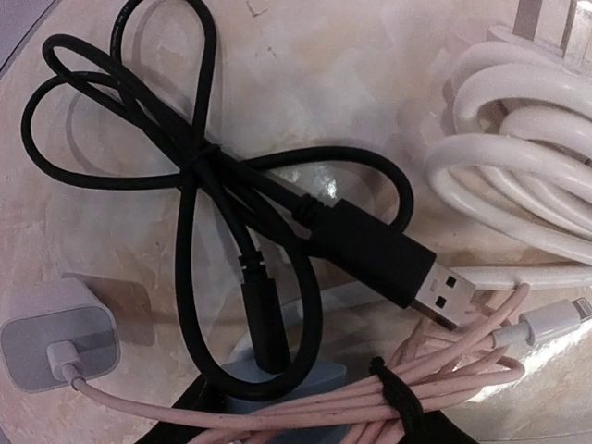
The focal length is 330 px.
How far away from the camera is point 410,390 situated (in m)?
0.062

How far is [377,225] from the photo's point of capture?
0.083 meters

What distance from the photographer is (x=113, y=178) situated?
0.103 m

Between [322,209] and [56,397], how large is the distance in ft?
0.654

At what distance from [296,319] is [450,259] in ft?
0.170

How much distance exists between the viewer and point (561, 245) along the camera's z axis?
0.075 meters

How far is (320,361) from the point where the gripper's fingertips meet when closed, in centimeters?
1.2

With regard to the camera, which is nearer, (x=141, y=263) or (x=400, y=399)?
(x=400, y=399)

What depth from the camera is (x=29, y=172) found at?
0.418 feet

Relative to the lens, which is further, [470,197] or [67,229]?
[67,229]

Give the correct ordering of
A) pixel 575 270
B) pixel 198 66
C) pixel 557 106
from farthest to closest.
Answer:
pixel 198 66 > pixel 575 270 > pixel 557 106

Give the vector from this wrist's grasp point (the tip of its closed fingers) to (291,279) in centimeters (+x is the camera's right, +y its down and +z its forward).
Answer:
(-0.3, -3.3, 0.8)

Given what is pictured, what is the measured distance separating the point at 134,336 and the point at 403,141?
0.413ft

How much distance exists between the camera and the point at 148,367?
12.0 cm

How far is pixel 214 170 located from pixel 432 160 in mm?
60

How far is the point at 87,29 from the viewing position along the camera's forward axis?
4.44 inches

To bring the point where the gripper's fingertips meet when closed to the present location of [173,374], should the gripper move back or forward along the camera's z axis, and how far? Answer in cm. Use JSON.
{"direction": "forward", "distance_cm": 2.3}

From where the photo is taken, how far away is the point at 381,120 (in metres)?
0.093

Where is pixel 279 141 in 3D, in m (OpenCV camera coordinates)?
(-0.005, -0.025, 0.100)

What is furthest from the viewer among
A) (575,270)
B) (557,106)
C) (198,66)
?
(198,66)

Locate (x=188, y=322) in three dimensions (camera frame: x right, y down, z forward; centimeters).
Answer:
(-2.8, 2.5, 7.8)

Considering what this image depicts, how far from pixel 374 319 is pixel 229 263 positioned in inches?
1.98

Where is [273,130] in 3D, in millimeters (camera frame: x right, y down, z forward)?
(-7, -29, 100)

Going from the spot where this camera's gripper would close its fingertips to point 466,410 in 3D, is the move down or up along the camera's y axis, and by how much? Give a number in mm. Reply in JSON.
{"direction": "down", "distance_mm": 18}

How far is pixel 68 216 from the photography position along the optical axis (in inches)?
4.81

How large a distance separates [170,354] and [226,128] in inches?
3.51

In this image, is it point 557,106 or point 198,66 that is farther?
point 198,66
